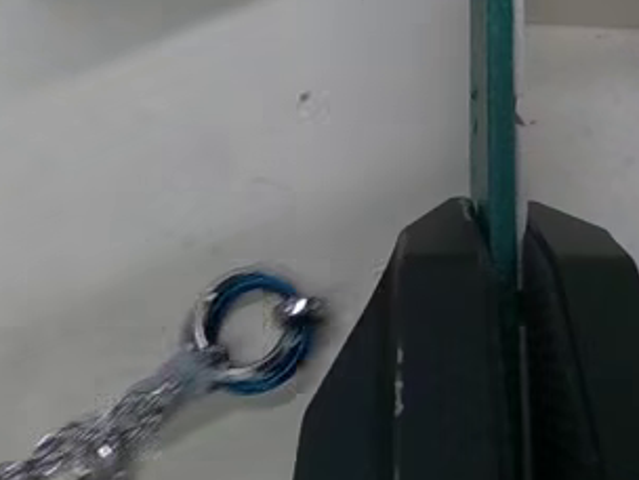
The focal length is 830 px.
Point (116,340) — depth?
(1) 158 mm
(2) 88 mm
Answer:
1
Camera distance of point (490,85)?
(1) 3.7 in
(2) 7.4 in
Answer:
1
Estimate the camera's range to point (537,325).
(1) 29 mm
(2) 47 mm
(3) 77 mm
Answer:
3
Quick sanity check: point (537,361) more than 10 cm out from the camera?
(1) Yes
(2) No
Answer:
2
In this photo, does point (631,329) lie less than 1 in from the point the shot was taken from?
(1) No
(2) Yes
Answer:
1
